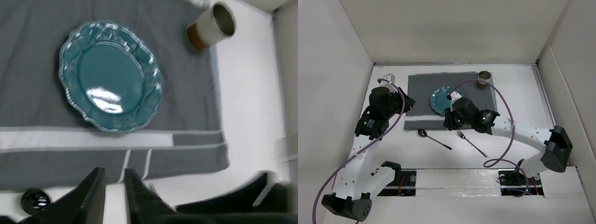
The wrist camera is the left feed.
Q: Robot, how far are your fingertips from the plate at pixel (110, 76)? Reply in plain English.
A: Straight-line range from the fingertips to the plate at pixel (110, 76): 338mm.
